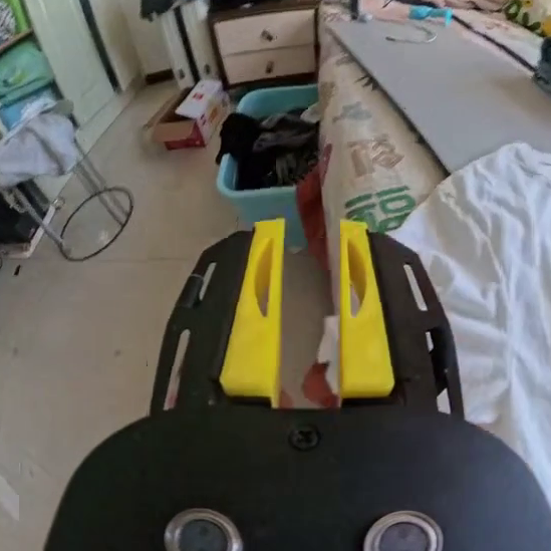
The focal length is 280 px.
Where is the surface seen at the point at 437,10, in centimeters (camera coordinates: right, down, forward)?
(61.1, -100.2, 63.8)

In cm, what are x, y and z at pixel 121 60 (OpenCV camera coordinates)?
(-115.0, -141.0, 143.9)

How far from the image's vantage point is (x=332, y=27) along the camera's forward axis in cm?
68.0

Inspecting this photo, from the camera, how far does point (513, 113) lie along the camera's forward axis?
328mm

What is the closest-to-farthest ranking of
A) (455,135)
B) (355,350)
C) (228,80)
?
(355,350) < (455,135) < (228,80)

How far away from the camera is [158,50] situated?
154.8 centimetres

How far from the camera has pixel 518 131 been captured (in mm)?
304

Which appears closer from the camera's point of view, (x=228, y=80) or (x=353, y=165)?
(x=353, y=165)

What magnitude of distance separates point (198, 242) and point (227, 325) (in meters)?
0.89

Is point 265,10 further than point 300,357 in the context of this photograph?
Yes

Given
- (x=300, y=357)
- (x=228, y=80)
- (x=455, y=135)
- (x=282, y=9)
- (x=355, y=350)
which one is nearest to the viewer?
(x=355, y=350)

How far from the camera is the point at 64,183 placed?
1299 millimetres

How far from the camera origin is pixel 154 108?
152.8 centimetres

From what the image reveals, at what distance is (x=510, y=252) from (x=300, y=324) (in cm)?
57.7

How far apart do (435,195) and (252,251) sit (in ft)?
0.85

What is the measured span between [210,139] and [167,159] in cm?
22.7

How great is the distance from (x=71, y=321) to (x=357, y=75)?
1147 mm

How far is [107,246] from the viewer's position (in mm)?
998

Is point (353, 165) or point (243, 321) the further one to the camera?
point (353, 165)

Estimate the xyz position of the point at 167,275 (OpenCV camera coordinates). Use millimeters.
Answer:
(-350, 9, 888)

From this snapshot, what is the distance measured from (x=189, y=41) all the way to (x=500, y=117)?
4.951ft

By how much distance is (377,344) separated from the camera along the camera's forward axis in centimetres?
7.2

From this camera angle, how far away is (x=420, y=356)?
0.07 metres
